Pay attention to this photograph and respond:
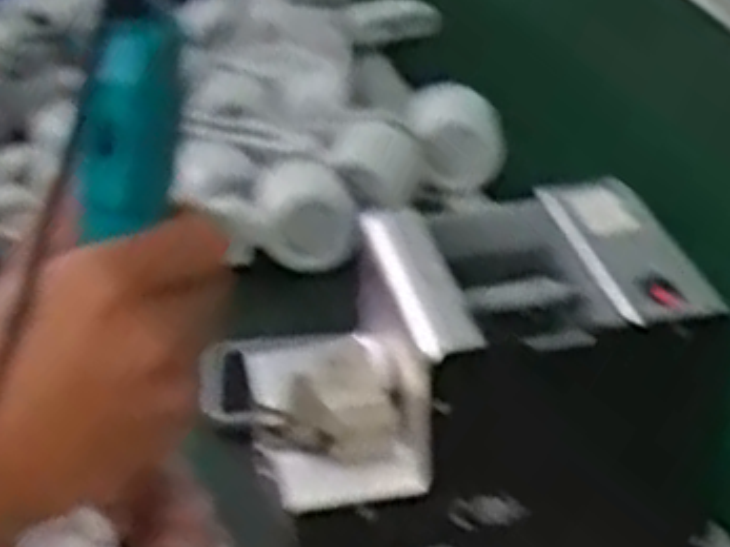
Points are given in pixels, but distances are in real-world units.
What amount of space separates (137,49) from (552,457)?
0.779 ft

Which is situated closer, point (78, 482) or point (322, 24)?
point (78, 482)

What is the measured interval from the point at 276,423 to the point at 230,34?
44.8 cm

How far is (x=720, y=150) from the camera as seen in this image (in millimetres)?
1159

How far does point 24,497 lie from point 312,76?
1.821ft

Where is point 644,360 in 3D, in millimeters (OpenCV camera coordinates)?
(107, 34, 574)

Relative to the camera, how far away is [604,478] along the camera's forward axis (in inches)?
23.15

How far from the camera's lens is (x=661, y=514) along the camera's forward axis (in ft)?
1.999

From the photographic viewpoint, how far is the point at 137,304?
46.7 cm

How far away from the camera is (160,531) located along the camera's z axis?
0.621m

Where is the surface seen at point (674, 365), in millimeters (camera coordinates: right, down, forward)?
(120, 36, 584)

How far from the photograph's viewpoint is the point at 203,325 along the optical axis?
19.71 inches

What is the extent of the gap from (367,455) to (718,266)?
1.917 feet

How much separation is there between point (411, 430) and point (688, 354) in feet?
0.368

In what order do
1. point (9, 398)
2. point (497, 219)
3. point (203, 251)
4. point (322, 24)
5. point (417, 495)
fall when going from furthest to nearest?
point (322, 24), point (497, 219), point (417, 495), point (203, 251), point (9, 398)

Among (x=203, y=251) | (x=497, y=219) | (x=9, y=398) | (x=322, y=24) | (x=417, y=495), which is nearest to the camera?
(x=9, y=398)

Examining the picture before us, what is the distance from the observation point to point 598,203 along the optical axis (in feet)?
2.087

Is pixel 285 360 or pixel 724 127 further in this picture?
pixel 724 127

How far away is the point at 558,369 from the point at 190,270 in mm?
156

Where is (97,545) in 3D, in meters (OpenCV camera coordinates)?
(-0.103, 0.105, 0.564)

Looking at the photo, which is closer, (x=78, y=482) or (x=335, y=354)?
(x=78, y=482)

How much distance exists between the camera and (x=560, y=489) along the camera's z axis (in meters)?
0.584

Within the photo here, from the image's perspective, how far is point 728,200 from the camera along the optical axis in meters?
1.134
